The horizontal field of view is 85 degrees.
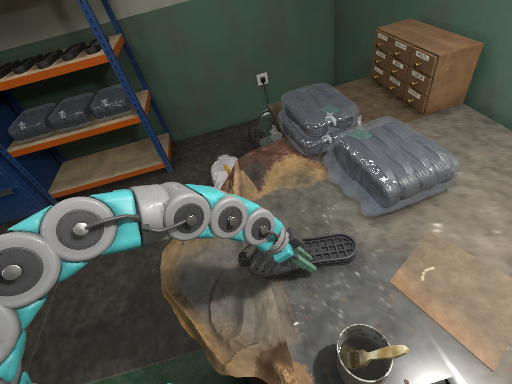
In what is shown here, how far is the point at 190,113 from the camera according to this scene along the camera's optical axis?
7.331ft

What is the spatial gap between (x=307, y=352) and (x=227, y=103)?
1995 mm

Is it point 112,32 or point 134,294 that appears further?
point 112,32

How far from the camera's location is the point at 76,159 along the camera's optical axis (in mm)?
2266

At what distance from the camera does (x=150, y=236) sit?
0.385 meters

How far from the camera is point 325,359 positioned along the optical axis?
0.558 meters

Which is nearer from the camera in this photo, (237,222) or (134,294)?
(237,222)

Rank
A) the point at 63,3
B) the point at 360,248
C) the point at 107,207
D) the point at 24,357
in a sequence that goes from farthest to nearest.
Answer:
the point at 63,3 → the point at 24,357 → the point at 360,248 → the point at 107,207

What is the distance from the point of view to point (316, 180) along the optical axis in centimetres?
92.2

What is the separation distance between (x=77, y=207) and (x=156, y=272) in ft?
4.061

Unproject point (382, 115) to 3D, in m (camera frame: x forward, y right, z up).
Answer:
(1.113, 0.504, 0.305)

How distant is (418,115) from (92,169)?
6.998 feet

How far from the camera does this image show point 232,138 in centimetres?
223.9

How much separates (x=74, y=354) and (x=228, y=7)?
6.877 feet

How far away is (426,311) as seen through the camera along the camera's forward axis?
583 millimetres

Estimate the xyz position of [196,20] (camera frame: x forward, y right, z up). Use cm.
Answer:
(182.6, -38.9, 112.0)

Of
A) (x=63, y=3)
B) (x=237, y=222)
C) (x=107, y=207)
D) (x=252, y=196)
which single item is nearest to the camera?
(x=107, y=207)

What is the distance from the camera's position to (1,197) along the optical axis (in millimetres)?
1870

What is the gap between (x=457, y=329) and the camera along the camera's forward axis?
55.0 cm

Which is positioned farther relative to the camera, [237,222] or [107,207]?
[237,222]

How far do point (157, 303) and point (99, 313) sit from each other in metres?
0.294

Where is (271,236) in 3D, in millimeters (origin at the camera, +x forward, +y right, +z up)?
(534, 30, -85)

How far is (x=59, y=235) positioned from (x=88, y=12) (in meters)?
1.505
